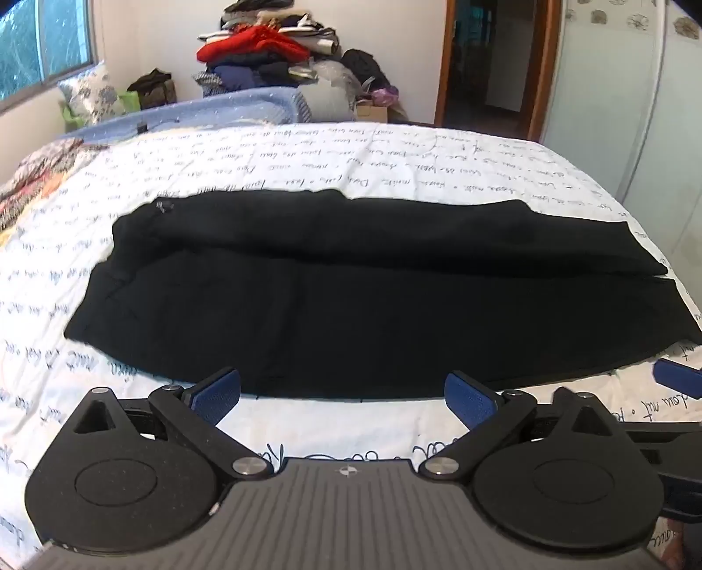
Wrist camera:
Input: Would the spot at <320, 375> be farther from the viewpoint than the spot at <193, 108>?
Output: No
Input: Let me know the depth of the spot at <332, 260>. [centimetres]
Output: 33.6 centimetres
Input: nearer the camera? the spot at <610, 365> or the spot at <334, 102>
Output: The spot at <610, 365>
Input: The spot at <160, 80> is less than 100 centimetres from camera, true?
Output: No
